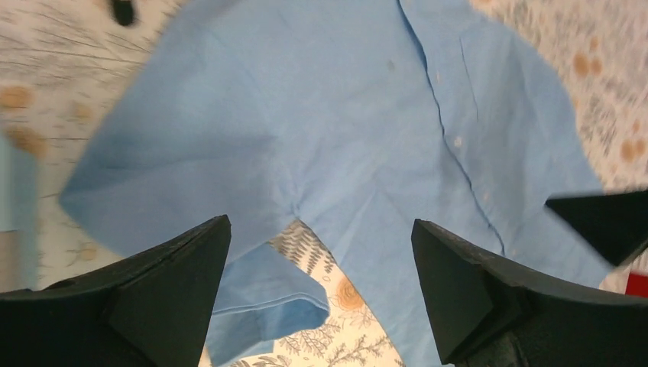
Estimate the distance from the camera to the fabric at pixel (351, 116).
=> Close to 0.369 m.
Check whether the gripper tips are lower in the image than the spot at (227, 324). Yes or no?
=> No.
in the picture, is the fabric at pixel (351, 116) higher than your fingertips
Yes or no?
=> Yes.
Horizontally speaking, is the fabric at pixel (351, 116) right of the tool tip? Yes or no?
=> yes
